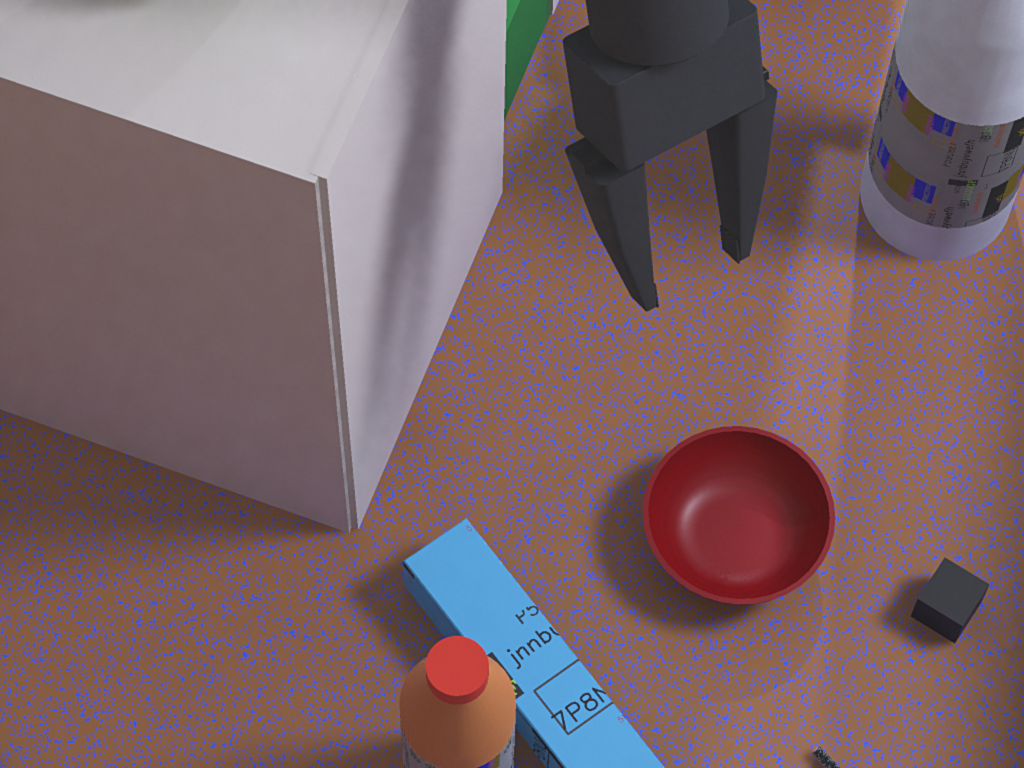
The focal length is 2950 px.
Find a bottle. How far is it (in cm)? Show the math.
Location: (457, 709)
Edges: (400, 701), (515, 701)
Apparent span = 515 − 400 = 115 px
Physical span ≈ 5.6 cm
Distance = focal length × physical span / apparent span = 2950 × 5.6 / 115 = 143.7 cm
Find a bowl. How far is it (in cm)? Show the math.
Location: (738, 515)
Edges: (643, 515), (834, 515)
Apparent span = 834 − 643 = 191 px
Physical span ≈ 10.3 cm
Distance = focal length × physical span / apparent span = 2950 × 10.3 / 191 = 159.1 cm
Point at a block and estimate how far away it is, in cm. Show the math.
Location: (949, 600)
Edges: (932, 628), (967, 571)
Apparent span = √((967 − 932)² + (628 − 571)²) = 67 px
Physical span ≈ 3.7 cm
Distance = focal length × physical span / apparent span = 2950 × 3.7 / 67 = 162.9 cm
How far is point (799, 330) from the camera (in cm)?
167.5
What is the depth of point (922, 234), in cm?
167.1
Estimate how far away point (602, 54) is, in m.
1.327
